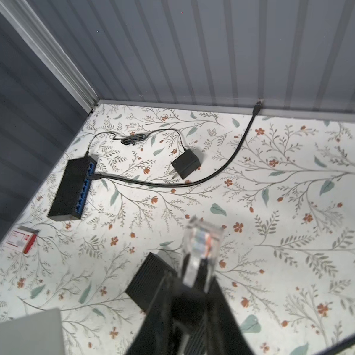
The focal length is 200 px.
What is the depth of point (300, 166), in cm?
35.4
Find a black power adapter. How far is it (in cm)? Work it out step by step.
Pixel: (185, 164)
Edge pixels: (176, 171), (196, 155)
Apparent size = sqrt((196 - 176)^2 + (171 - 155)^2) = 26 px
Actual size: about 5.0 cm
Depth = focal length * actual size / apparent size = 200 * 5.0 / 26 = 38.5 cm
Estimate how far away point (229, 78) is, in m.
0.437
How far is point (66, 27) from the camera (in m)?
0.482
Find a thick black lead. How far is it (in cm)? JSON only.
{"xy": [223, 167], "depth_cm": 39.3}
